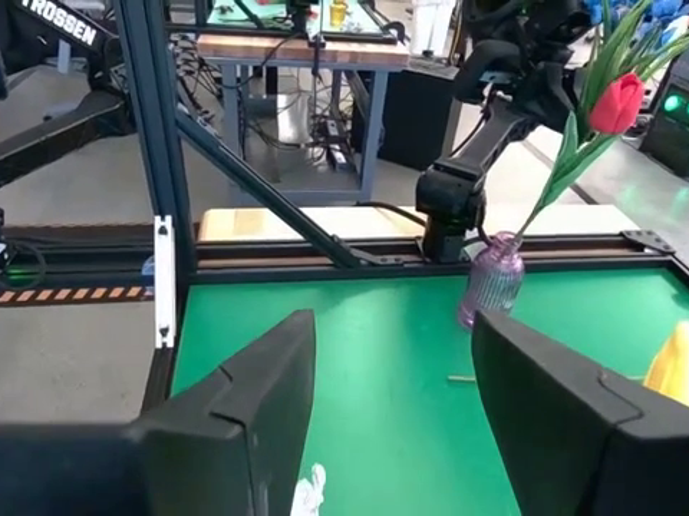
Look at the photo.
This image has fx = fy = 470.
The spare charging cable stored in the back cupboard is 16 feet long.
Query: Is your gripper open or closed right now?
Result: It's open.
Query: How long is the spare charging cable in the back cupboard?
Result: The spare charging cable is 16 feet long.
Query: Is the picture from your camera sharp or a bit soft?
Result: It's a bit soft, with fine details looking slightly blurred.
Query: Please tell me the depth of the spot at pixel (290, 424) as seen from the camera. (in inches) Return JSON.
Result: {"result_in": 3.3}
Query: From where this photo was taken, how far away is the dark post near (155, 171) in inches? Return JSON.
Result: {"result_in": 20.1}
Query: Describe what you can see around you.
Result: My two dark gripper fingers are over a green work surface with a dark metal frame around it. A purple ribbed vase holding a red tulip stands near the far edge, with something yellow at the right and something white and crumpled near the bottom. Beyond the frame are black robot arms, a wood-topped table and tangled cables on a grey floor.
